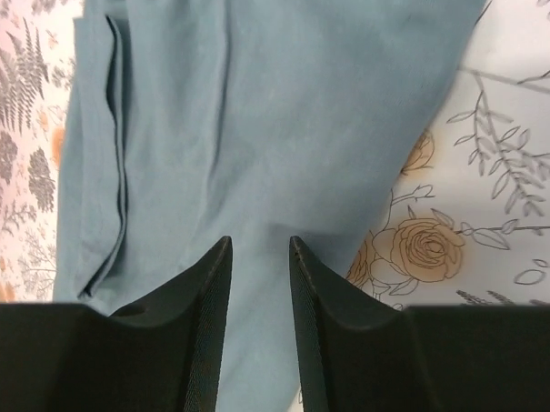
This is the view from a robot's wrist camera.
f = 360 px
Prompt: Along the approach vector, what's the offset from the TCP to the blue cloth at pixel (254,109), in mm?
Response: 66

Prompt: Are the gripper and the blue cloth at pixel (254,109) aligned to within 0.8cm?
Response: no

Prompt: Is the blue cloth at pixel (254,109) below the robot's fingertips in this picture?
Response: no

